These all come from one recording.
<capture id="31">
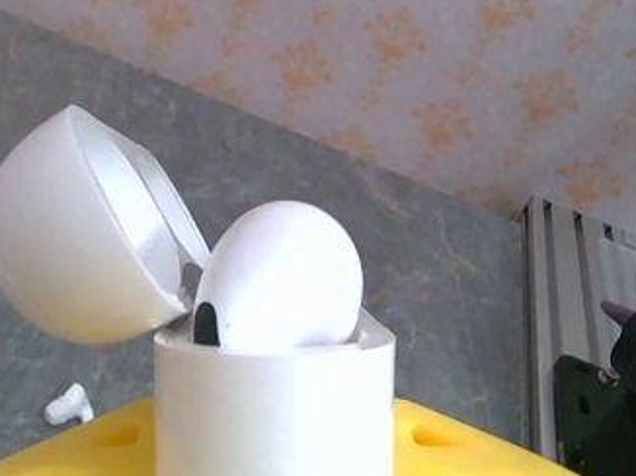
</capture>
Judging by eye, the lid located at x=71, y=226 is 60 mm from the camera.
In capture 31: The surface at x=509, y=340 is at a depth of 560 mm.
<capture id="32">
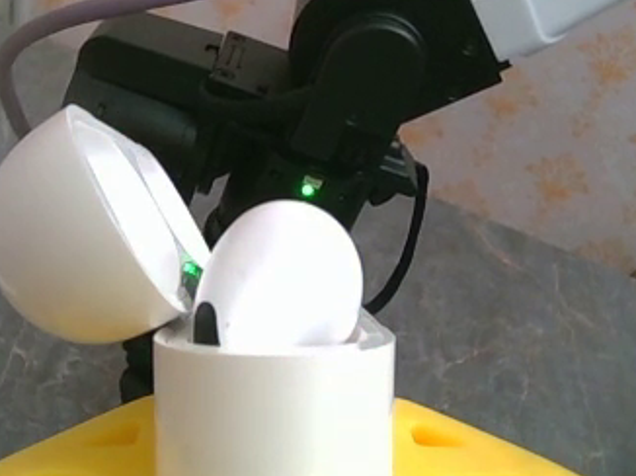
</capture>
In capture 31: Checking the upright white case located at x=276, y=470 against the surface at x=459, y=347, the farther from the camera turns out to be the surface at x=459, y=347.
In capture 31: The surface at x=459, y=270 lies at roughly 604 mm from the camera.
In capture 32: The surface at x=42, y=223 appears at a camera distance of 61 mm.
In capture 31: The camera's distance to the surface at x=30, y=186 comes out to 62 mm.
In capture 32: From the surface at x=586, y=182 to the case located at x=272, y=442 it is 702 mm.
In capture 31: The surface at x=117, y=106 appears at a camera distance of 623 mm.
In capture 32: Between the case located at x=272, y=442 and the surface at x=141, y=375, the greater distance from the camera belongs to the surface at x=141, y=375.
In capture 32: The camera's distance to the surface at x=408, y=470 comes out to 74 mm.
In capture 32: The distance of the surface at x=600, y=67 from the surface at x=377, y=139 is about 468 mm.
